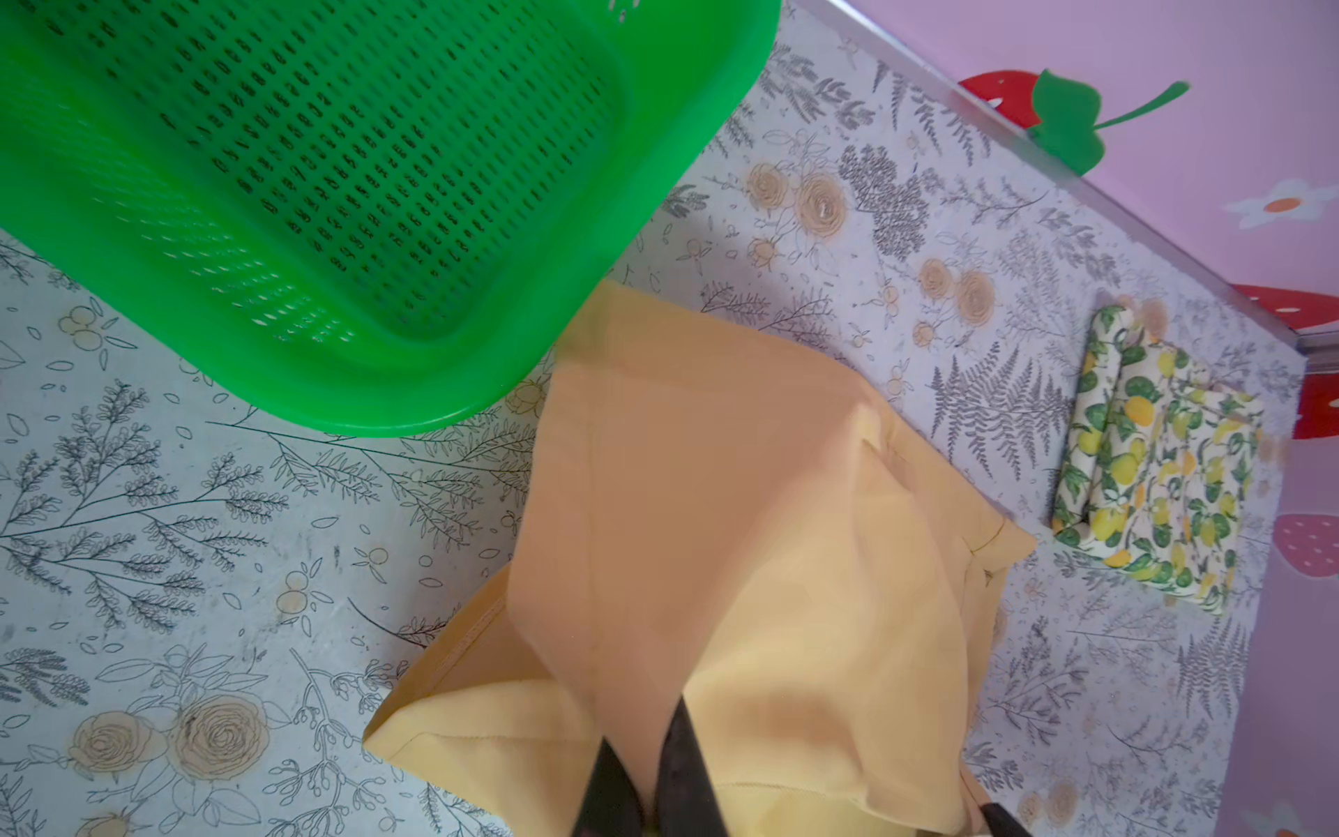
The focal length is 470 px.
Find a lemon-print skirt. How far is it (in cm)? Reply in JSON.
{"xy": [1160, 464], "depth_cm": 38.5}
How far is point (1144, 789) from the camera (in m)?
0.43
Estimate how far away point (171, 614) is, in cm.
21.2
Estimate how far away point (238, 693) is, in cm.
22.1
